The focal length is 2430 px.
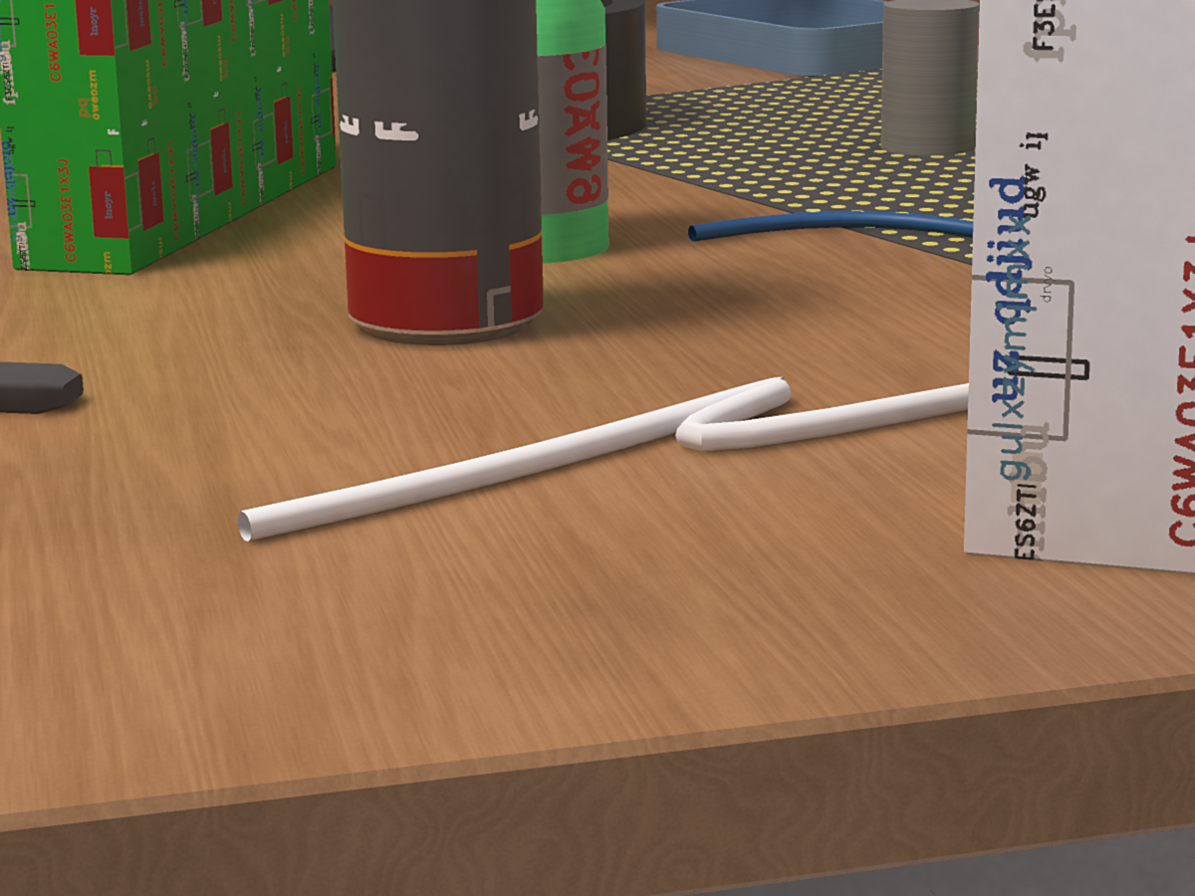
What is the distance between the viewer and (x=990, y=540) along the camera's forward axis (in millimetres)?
476

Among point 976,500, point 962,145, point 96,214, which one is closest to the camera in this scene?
point 976,500

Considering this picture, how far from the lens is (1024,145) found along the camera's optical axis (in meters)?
0.452

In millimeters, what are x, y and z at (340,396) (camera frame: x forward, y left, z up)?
(595, 63, 13)

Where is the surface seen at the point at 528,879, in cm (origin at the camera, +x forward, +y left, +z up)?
(39.8, 1.1, -7.1)

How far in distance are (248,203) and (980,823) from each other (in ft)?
1.493

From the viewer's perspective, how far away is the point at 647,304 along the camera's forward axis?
0.680 m

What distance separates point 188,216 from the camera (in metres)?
0.761

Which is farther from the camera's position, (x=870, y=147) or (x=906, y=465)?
(x=870, y=147)

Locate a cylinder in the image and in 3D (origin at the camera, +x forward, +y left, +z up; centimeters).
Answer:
(929, 77), at (87.6, -12.0, 13.4)

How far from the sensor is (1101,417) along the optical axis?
46.2 centimetres

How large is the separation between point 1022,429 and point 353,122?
232mm

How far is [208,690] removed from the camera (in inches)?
16.55

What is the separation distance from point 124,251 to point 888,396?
0.835ft

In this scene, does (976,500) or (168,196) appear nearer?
(976,500)

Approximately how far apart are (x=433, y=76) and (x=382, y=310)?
0.064 metres

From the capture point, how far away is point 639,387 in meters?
0.598

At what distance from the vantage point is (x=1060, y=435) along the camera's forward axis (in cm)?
46.6
